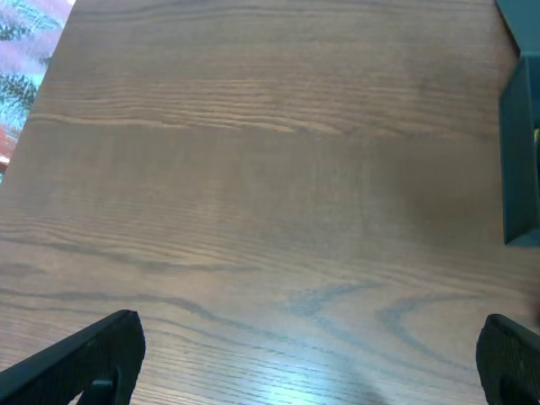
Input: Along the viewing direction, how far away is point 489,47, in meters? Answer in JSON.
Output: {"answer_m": 0.434}
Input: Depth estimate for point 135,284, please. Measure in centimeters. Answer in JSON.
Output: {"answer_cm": 47.6}
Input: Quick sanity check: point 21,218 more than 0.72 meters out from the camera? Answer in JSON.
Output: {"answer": false}
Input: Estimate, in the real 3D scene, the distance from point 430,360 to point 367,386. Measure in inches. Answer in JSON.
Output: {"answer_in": 2.7}
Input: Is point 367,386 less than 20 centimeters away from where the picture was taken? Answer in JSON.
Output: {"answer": false}
